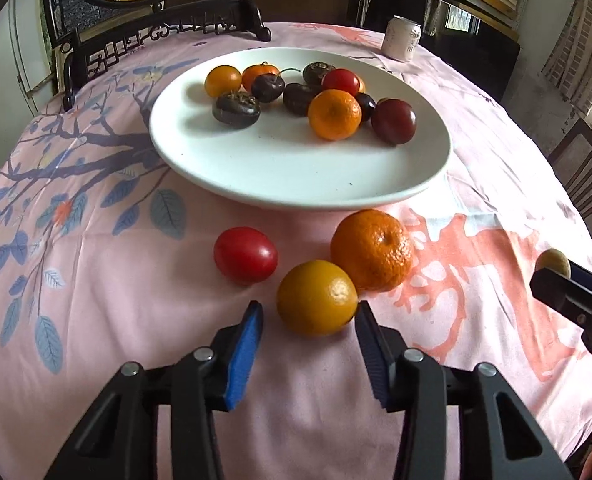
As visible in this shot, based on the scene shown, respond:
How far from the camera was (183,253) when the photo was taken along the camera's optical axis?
0.464 ft

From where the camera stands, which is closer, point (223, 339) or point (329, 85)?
point (223, 339)

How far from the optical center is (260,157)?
17.8 centimetres

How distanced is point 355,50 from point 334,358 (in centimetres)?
47.6

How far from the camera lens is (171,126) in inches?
6.61

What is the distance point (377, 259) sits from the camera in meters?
0.113

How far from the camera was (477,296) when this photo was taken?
13.9 centimetres

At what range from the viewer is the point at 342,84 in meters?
0.181

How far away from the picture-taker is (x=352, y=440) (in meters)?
0.095

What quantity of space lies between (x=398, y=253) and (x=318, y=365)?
0.223ft

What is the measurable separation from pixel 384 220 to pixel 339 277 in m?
0.039

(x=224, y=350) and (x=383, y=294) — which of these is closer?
(x=224, y=350)

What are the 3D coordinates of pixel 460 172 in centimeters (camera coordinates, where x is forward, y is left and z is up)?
(20.1, -15.6, 6.5)

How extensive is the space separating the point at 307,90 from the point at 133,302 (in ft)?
0.691

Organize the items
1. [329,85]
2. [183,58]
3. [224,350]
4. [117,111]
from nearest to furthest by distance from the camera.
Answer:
1. [224,350]
2. [329,85]
3. [117,111]
4. [183,58]

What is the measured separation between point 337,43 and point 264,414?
1.783 ft

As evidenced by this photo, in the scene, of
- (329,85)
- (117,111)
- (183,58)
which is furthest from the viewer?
(183,58)

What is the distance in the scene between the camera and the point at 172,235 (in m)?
0.147

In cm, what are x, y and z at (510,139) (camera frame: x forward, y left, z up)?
(25.7, -31.6, 15.1)

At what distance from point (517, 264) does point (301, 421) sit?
0.644 ft

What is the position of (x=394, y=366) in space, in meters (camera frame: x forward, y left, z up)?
(0.072, -0.032, -0.041)

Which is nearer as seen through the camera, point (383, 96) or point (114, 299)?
point (114, 299)

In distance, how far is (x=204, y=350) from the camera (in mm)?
79
